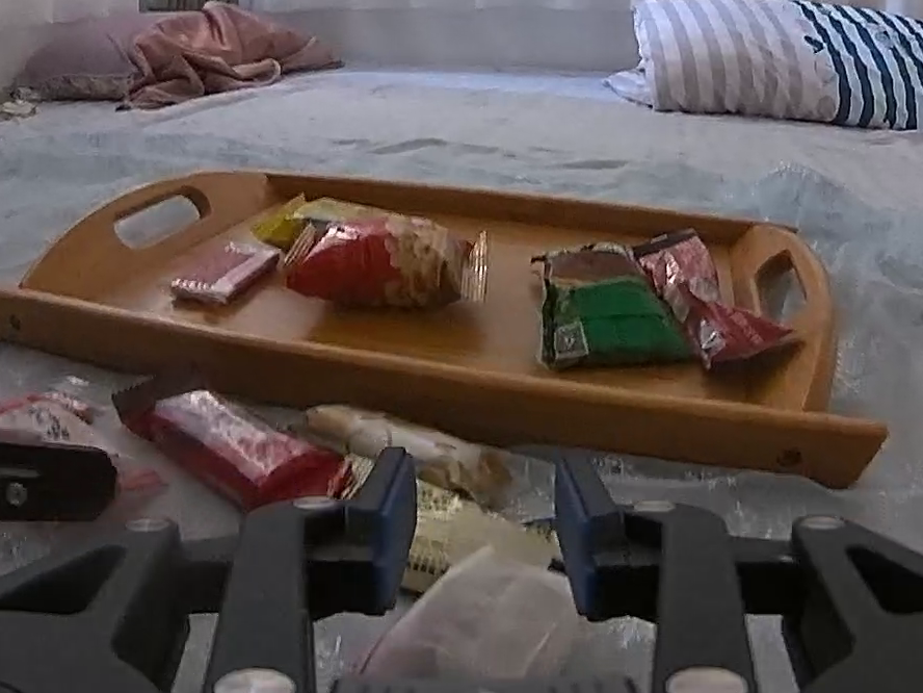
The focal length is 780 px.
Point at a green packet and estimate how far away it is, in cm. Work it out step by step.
Pixel: (599, 314)
Edges: (541, 307), (664, 302)
Apparent size = sqrt((664 - 541)^2 + (307 - 302)^2) = 123 px
Real size ≈ 5.1 cm
Depth = focal length * real size / apparent size = 780 * 5.1 / 123 = 32.3 cm
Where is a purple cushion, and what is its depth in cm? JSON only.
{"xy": [85, 60], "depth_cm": 125.3}
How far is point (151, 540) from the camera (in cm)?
8.3
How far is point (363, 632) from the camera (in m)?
0.154
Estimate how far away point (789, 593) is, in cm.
8.3
